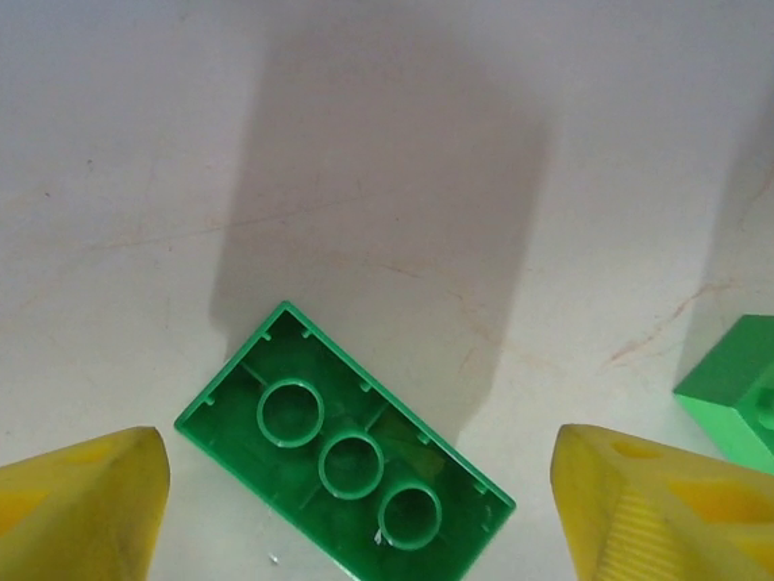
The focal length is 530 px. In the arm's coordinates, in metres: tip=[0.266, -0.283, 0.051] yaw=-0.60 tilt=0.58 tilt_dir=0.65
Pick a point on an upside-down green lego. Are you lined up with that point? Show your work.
Upside-down green lego: at (347, 453)
Going straight down, the gripper lands at: (346, 437)
Offset right in the picture ≈ 0.001 m
Offset up in the picture ≈ -0.004 m
Picture right, in the arm's axes = (cos(yaw), sin(yaw)) = (cos(-0.60), sin(-0.60)) = (0.825, -0.565)
Picture up, in the arm's axes = (-sin(yaw), cos(yaw)) = (0.565, 0.825)
Move = offset right · picture right + offset up · picture up = 0.001 · (0.825, -0.565) + (-0.004) · (0.565, 0.825) = (-0.001, -0.004) m
Target = tip + move = (0.266, -0.283) + (-0.001, -0.004) = (0.265, -0.287) m
Length of the move = √((-0.001)² + (-0.004)²) = 0.004 m
Lined up (within 0.02 m)? 0.004 < 0.02, so yes
